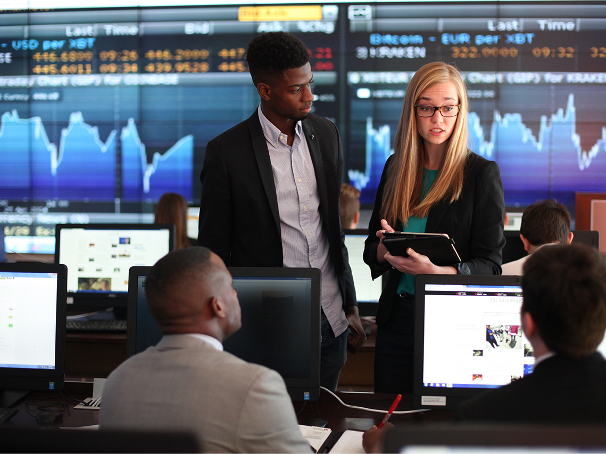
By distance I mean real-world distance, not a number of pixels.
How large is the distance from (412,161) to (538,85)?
3906 mm

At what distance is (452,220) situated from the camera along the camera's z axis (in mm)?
1709

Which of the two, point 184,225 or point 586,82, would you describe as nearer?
point 184,225

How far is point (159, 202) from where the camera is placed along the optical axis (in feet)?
11.6

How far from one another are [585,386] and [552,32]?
16.4ft

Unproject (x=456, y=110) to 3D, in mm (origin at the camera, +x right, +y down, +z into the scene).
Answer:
(493, -374, 1779)

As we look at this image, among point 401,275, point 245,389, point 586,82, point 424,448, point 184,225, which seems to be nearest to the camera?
point 424,448

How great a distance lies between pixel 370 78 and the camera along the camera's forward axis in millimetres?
5183

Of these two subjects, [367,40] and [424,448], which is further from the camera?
[367,40]

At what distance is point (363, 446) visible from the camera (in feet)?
4.48

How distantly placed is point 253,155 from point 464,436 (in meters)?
1.38

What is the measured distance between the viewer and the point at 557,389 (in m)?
0.88

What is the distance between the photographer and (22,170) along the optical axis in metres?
5.67

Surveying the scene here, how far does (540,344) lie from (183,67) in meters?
5.02

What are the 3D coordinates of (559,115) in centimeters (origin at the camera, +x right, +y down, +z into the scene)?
(238, -104, 512)

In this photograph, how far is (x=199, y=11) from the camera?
209 inches

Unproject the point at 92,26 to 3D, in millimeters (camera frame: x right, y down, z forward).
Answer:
(-2081, -1984, 5440)

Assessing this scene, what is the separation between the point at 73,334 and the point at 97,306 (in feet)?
0.74

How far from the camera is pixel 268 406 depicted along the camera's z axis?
953mm

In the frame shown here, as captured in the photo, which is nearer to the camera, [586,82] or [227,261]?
[227,261]

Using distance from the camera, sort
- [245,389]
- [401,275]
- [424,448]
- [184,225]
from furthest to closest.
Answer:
1. [184,225]
2. [401,275]
3. [245,389]
4. [424,448]

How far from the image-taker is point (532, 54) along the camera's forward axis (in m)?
5.06

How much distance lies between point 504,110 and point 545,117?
38cm
